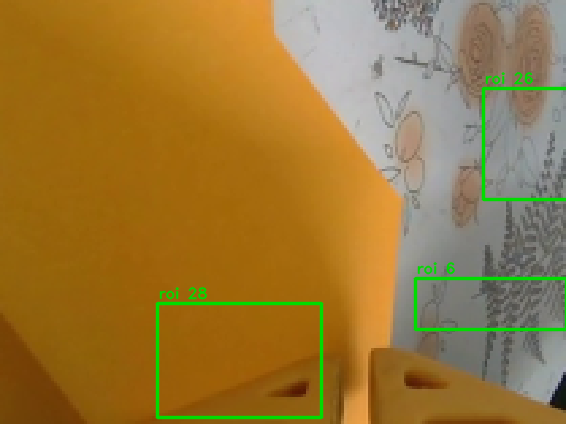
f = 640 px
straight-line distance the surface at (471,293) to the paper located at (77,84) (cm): 14.5
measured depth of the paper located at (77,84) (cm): 7.4
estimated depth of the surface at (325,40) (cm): 11.5
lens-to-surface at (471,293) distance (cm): 18.8
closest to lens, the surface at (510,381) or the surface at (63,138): surface at (63,138)
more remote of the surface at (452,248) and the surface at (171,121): surface at (452,248)
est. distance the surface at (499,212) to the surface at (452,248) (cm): 3.3
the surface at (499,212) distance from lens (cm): 19.5
